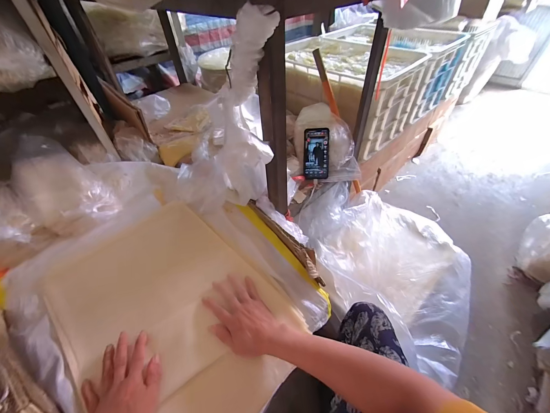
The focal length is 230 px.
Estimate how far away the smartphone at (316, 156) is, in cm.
70.7
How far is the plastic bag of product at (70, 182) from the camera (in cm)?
60.2
